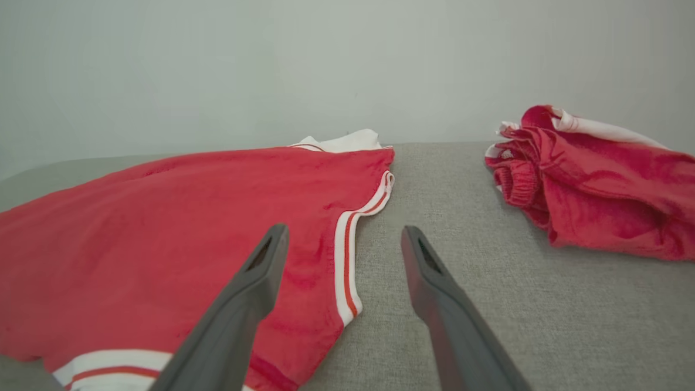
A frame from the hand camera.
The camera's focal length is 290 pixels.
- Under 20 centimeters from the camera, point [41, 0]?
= nope
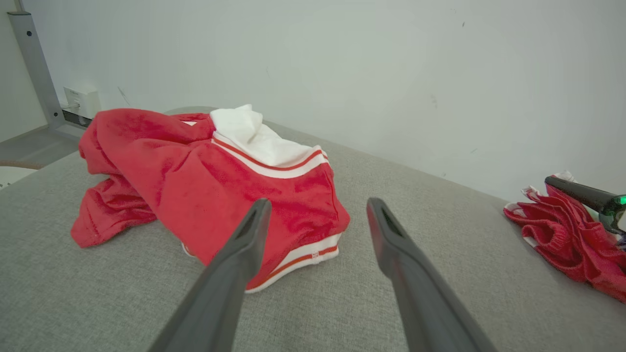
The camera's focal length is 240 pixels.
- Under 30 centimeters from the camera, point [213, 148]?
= yep
